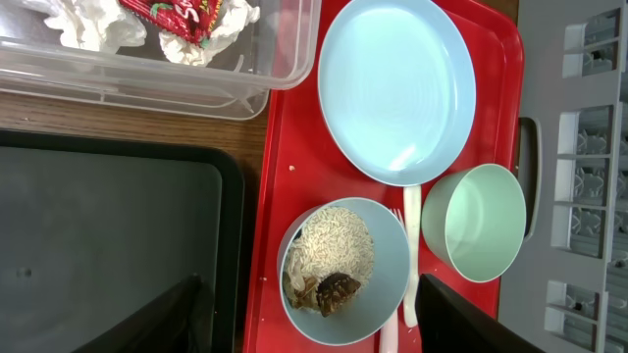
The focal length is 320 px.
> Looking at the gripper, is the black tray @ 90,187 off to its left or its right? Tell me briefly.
Left, that's it.
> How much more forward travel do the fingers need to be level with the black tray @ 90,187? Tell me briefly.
Roughly 12.1 cm.
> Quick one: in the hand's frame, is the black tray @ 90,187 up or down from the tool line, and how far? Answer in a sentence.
Shift 3.0 cm down.
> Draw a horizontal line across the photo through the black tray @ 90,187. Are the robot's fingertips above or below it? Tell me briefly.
The robot's fingertips appear below the black tray @ 90,187 in the photo.
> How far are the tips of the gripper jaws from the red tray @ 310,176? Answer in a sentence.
It's 19.4 cm.
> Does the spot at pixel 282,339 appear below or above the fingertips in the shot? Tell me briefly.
In the shot, the spot at pixel 282,339 is below the fingertips.
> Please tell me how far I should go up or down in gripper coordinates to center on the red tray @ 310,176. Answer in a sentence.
You'd move 5.3 cm down.
